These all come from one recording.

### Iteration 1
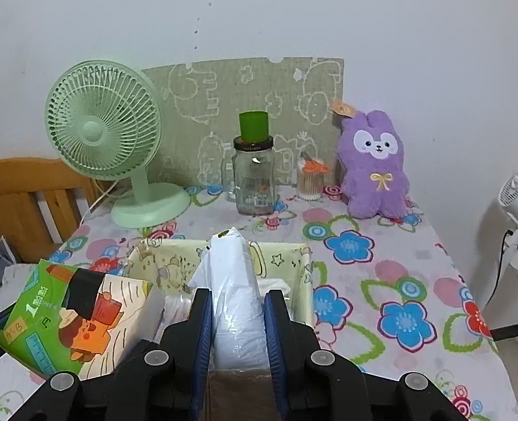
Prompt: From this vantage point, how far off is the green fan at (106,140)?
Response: About 43.3 centimetres.


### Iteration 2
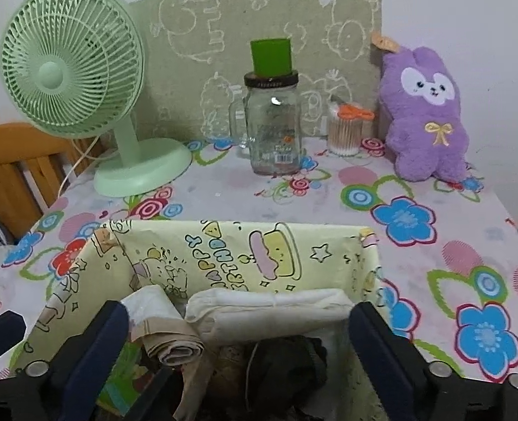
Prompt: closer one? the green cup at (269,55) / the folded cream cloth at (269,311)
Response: That's the folded cream cloth.

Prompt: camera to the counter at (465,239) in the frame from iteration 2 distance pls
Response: Depth: 30.1 centimetres.

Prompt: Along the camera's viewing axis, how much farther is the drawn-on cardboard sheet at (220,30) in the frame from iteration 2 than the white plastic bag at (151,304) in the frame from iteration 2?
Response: Around 25.8 centimetres deeper.

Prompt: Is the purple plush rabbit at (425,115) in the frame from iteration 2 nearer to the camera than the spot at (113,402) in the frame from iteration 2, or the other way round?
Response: Pretty sure it's the spot at (113,402) in the frame from iteration 2.

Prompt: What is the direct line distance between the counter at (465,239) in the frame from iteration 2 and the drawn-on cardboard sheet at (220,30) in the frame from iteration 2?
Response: Just about 47.2 centimetres.

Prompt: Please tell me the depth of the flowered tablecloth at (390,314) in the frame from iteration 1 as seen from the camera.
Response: That's 35.1 centimetres.

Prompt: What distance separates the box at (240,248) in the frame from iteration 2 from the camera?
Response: I'd say 20.5 centimetres.

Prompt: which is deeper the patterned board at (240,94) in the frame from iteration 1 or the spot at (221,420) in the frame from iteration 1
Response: My answer is the patterned board at (240,94) in the frame from iteration 1.

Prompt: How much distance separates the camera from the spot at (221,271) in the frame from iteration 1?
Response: I'd say 12.1 centimetres.

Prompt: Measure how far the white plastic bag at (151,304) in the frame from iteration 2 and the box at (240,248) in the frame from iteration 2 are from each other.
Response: It's about 7.0 centimetres.

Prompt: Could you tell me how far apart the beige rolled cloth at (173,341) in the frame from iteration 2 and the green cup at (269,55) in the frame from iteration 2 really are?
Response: About 33.6 centimetres apart.

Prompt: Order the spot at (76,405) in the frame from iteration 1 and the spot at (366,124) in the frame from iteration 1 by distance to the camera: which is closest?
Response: The spot at (76,405) in the frame from iteration 1 is nearer the lens.

